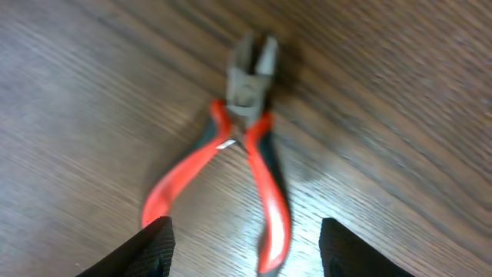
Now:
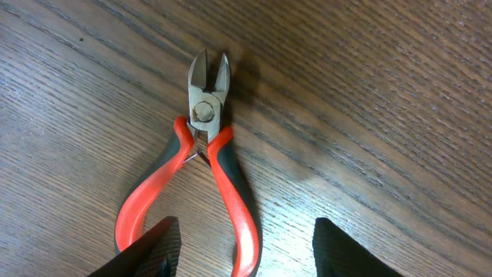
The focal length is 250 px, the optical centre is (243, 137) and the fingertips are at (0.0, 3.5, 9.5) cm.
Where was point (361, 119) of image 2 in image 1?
[405, 110]
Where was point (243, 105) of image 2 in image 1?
[283, 91]
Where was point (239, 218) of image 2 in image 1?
[272, 209]
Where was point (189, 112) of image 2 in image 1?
[227, 97]
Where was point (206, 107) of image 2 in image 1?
[248, 91]
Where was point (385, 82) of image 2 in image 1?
[435, 72]
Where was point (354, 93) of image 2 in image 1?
[401, 82]
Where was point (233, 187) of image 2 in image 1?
[269, 177]
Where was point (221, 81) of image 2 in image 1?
[265, 64]
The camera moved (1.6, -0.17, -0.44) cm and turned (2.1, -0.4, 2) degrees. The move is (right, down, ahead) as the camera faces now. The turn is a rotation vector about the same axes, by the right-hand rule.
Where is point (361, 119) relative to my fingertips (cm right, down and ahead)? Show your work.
Match in image 1: (405, 110)
Lens distortion: small
Corrected for the turn = (405, 110) rotated by (-2.1, 0.4, -2) degrees = (406, 113)
Disparity in x = 406 - 361 = 45 px
Pixels from centre = 406 - 243 = 163 px
Depth = (focal length · move right - pixels from centre · move ahead) / disparity = (250 · 1.6 - 163 · (-0.44)) / 45 = (400 - (-71.72)) / 45 = 471.72 / 45 = 10.5 cm
Right of the camera = (x - centre x) · depth / focal length = (361 - 243) · 10.5 / 250 = 5.0 cm
Down from the camera = (y - centre y) · depth / focal length = (119 - 137) · 10.5 / 250 = -0.8 cm
From the fingertips = (right, down, depth) - fingertips = (5.0, -0.8, 10.5) - (0.0, 3.5, 9.5) = (5.0, -4.3, 1.0) cm
If I closed now, would that point be between the fingertips? no
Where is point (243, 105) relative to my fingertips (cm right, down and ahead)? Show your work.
Match in image 1: (283, 91)
Lens distortion: small
Corrected for the turn = (283, 91) rotated by (-2.1, 0.4, -2) degrees = (283, 99)
Disparity in x = 283 - 243 = 40 px
Pixels from centre = 283 - 243 = 40 px
Depth = (focal length · move right - pixels from centre · move ahead) / disparity = (250 · 1.6 - 40 · (-0.44)) / 40 = (400 - (-17.6)) / 40 = 417.6 / 40 = 10.4 cm
Right of the camera = (x - centre x) · depth / focal length = (243 - 243) · 10.4 / 250 = 0.0 cm
Down from the camera = (y - centre y) · depth / focal length = (105 - 137) · 10.4 / 250 = -1.3 cm
From the fingertips = (right, down, depth) - fingertips = (0.0, -1.3, 10.4) - (0.0, 3.5, 9.5) = (0.0, -4.8, 0.9) cm
If I closed now, would that point be between the fingertips? no
